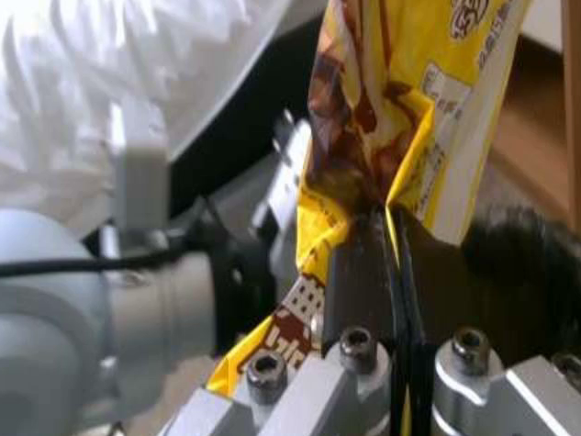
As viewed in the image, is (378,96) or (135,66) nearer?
(378,96)

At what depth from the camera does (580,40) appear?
0.514 metres

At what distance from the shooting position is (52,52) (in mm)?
767

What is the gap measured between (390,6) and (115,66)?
0.715 metres

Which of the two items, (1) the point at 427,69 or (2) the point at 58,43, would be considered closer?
(1) the point at 427,69

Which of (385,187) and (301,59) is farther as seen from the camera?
(301,59)

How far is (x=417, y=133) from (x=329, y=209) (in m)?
0.033

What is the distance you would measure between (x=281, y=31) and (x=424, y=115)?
0.735m

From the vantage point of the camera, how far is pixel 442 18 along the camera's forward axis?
13.5 cm

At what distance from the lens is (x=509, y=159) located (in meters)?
0.770

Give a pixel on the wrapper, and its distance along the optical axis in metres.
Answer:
(419, 60), 0.136 metres

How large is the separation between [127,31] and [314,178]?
706 mm

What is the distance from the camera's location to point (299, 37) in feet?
2.795

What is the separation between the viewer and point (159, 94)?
2.546ft

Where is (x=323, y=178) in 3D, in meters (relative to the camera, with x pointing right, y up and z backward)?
(0.011, 0.009, -0.138)

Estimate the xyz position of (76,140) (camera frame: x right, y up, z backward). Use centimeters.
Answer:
(-35.2, 9.6, -79.7)

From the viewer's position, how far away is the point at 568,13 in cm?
49.5

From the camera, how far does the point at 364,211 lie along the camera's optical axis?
138mm
